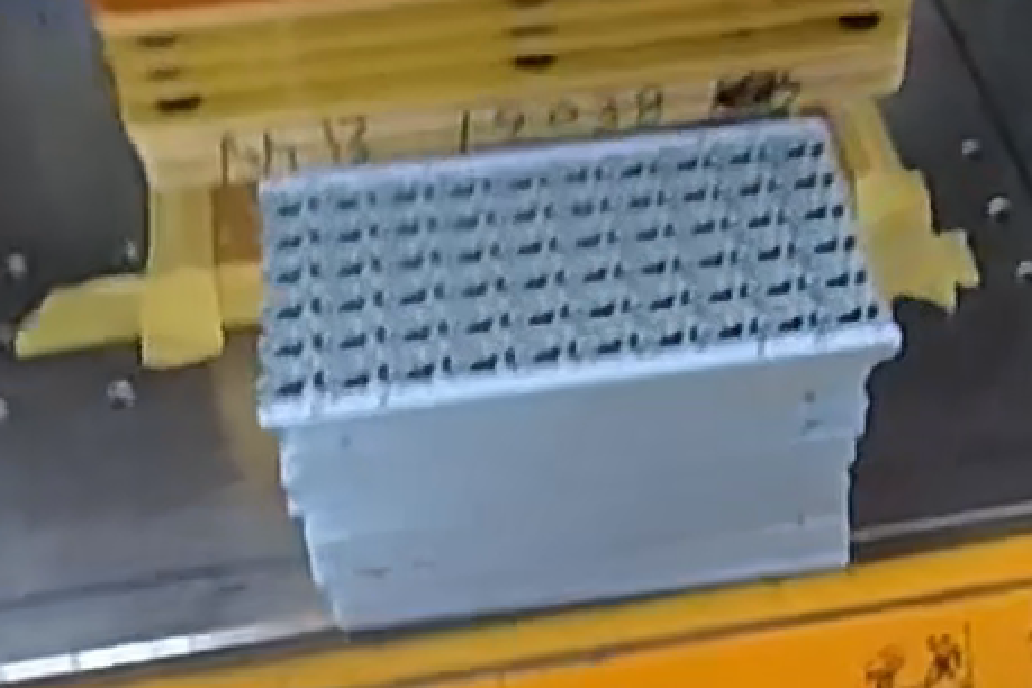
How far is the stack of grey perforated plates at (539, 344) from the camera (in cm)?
33.7
